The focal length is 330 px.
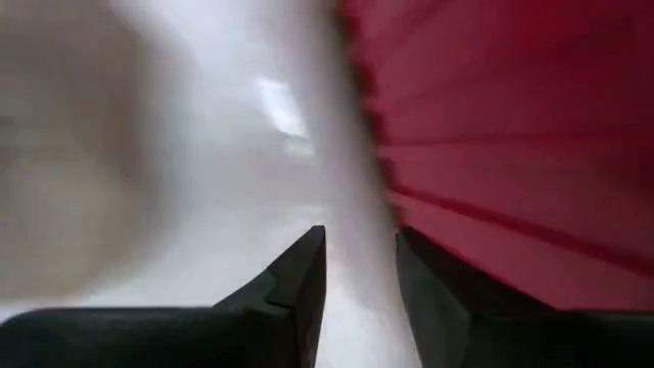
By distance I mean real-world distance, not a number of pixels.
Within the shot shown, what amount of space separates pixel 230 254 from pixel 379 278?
0.114 metres

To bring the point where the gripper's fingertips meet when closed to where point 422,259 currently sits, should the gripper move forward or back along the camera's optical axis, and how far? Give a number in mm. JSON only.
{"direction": "back", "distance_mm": 24}

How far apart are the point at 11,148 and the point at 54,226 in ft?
0.168

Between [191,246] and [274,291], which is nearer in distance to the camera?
[274,291]

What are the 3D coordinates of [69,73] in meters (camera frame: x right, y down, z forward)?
(-0.154, -0.067, 0.195)

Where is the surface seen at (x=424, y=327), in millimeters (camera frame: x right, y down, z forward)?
(26, 38, 89)

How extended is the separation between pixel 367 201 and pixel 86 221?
0.187m

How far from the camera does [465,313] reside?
64mm

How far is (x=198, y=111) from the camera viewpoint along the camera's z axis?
0.700 feet

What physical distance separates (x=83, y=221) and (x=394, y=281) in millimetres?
220

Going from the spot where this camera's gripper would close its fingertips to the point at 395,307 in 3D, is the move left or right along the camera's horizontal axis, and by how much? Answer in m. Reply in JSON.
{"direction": "right", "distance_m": 0.044}

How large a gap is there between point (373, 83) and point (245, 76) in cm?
8.4

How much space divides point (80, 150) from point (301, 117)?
0.140 m

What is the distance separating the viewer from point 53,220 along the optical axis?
203 millimetres

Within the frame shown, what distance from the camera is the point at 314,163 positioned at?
234 mm

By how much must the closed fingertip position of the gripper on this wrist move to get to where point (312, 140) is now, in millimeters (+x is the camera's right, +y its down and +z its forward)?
(-22, -50, 122)

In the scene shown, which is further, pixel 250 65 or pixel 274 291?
pixel 250 65

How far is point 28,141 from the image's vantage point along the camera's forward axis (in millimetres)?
195

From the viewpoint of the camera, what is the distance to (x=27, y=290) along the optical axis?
8.08 inches

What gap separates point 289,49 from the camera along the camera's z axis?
22.0cm

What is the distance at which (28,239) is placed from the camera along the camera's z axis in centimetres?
20.2

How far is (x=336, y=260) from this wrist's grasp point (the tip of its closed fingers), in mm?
143

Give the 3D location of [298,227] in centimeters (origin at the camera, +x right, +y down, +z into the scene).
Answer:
(-2.1, 3.0, 23.8)

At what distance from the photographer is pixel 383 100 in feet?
0.699
